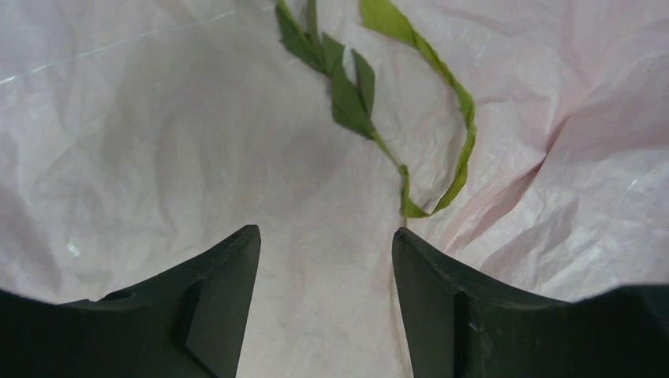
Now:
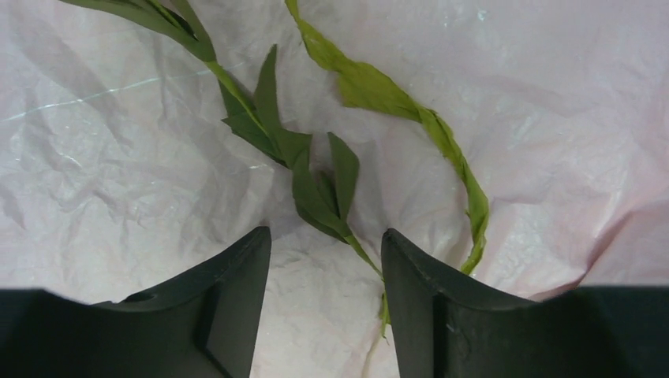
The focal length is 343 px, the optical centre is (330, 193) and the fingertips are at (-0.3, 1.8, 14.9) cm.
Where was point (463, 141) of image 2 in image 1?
[445, 58]
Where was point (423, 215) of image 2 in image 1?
[425, 115]
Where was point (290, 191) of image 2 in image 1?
[328, 96]
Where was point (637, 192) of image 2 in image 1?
[567, 96]
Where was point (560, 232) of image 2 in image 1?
[523, 124]
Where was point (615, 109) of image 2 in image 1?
[540, 32]
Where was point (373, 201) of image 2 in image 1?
[388, 103]
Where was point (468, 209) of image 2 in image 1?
[459, 107]
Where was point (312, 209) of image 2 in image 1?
[347, 108]
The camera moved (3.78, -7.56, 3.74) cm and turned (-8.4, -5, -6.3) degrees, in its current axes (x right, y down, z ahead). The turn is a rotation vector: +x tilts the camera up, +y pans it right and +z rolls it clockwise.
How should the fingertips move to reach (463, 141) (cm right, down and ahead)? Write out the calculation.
Same point in image 1: (445, 58)
Lens distortion: small
Without the rotation = (445, 58) rotated by (8.4, 5, 6.3) degrees = (508, 7)
Parallax in y = 7 - 141 = -134 px
Pixels from centre = 7 - 193 = -186 px
Depth = (focal length × move down - pixels from centre × move ahead) / parallax = (343 × (-7.56) - (-186) × 3.74) / (-134) = (-2593.08 - (-695.64)) / (-134) = -1897.44 / (-134) = 14.2 cm
Right of the camera = (x - centre x) × depth / focal length = (463 - 330) × 14.2 / 343 = 5.5 cm
Down from the camera = (y - centre y) × depth / focal length = (141 - 193) × 14.2 / 343 = -2.2 cm
Offset = (right, down, depth) - fingertips = (5.5, -2.2, 14.2) - (-0.3, 1.8, 14.9) = (5.8, -4.0, -0.7) cm
Is that point where the fingertips would close? no
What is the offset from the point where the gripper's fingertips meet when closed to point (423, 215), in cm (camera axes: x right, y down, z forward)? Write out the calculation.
Same point in image 1: (425, 115)
Lens distortion: small
Without the rotation = (425, 115) rotated by (8.4, 5, 6.3) degrees = (475, 70)
Parallax in y = 70 - 215 = -145 px
Pixels from centre = 70 - 193 = -123 px
Depth = (focal length × move down - pixels from centre × move ahead) / parallax = (343 × (-7.56) - (-123) × 3.74) / (-145) = (-2593.08 - (-460.02)) / (-145) = -2133.06 / (-145) = 14.7 cm
Right of the camera = (x - centre x) × depth / focal length = (423 - 330) × 14.7 / 343 = 4.0 cm
Down from the camera = (y - centre y) × depth / focal length = (215 - 193) × 14.7 / 343 = 0.9 cm
Offset = (right, down, depth) - fingertips = (4.0, 0.9, 14.7) - (-0.3, 1.8, 14.9) = (4.3, -0.9, -0.2) cm
Is that point where the fingertips would close? maybe
